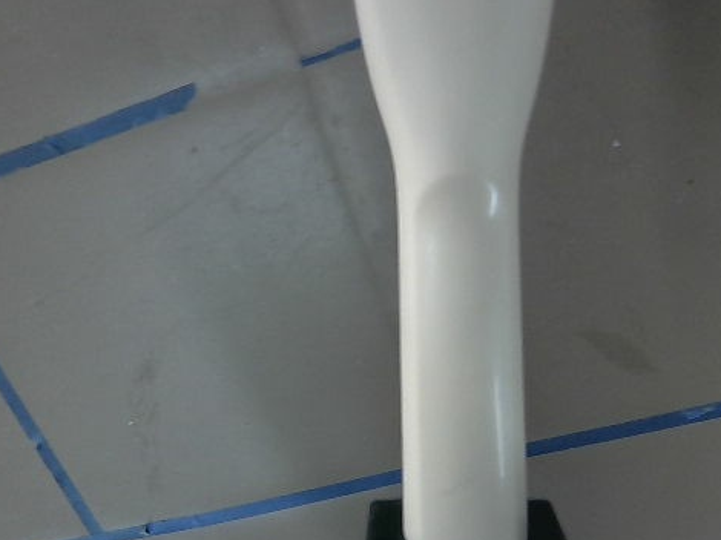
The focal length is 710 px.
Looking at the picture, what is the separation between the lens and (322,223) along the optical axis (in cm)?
35.9

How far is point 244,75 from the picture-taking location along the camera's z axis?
33.6cm

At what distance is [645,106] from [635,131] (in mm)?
11

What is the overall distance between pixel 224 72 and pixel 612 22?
0.573ft

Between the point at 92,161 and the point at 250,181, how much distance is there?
0.265ft

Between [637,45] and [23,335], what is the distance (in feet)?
1.17

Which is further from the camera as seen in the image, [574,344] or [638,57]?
[574,344]

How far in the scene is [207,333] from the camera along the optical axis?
0.40 meters

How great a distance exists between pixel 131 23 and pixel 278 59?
0.07 metres

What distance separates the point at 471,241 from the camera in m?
0.13

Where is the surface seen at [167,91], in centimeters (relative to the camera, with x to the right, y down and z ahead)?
(-9.1, -8.4, 34.5)

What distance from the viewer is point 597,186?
330mm

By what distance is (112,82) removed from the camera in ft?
1.14

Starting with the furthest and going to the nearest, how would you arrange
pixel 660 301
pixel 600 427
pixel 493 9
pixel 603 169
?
pixel 600 427
pixel 660 301
pixel 603 169
pixel 493 9

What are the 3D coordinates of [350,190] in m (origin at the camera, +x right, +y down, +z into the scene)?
(-0.005, -0.039, 0.350)

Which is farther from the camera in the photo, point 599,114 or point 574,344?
point 574,344

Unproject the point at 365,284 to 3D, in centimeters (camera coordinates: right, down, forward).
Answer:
(0.3, 0.8, 36.9)

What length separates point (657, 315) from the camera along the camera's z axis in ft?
1.15

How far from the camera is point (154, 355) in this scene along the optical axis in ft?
1.34

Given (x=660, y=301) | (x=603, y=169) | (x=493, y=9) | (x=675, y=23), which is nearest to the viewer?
(x=493, y=9)

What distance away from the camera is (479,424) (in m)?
0.13

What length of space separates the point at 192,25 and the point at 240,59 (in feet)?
0.08

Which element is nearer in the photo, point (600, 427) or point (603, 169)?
point (603, 169)
